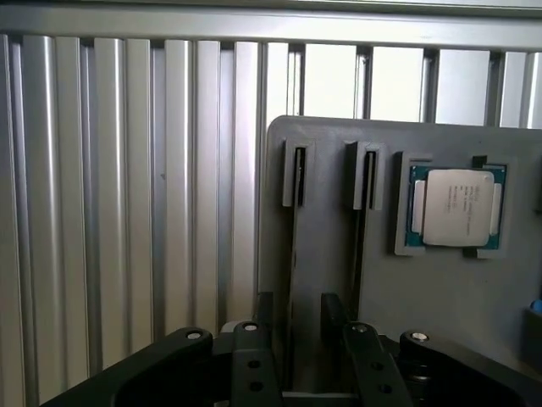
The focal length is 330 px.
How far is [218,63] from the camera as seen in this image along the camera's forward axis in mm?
194

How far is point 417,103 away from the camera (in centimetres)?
19.7

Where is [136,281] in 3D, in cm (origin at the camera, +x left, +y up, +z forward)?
(8.2, -4.5, 20.3)

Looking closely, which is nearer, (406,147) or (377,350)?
(377,350)

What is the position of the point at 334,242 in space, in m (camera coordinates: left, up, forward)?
(-0.037, -0.021, 0.195)

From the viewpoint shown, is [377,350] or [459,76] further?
[459,76]

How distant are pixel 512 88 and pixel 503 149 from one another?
3.9 cm

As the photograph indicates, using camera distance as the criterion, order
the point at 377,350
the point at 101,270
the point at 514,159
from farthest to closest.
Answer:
1. the point at 101,270
2. the point at 514,159
3. the point at 377,350

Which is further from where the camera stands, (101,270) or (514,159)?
(101,270)

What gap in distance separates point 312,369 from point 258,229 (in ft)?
0.297

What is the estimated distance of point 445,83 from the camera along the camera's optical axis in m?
0.196

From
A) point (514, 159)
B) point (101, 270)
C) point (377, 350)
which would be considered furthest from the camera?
point (101, 270)

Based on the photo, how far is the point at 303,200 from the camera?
172 mm

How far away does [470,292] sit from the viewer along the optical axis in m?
0.199

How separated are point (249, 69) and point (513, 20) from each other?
0.521 feet

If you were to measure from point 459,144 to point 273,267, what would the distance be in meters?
0.130

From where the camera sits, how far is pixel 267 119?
196mm

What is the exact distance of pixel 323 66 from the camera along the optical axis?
194 mm

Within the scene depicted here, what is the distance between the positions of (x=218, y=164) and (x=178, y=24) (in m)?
0.083

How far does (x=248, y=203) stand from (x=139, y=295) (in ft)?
0.288

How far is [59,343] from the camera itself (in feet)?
0.671

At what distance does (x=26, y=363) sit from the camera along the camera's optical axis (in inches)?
8.12

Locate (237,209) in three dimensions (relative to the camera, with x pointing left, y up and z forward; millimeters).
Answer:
(20, -1, 200)
